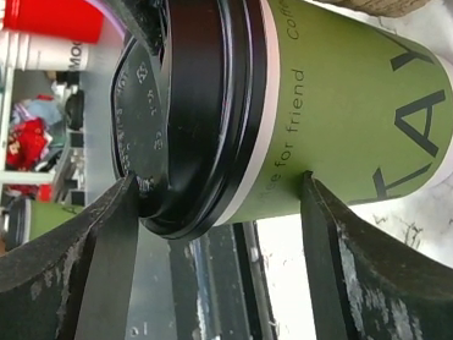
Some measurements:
### Is 0.81 in more than the distance from the fingertips to the cup located at 270,88?
no

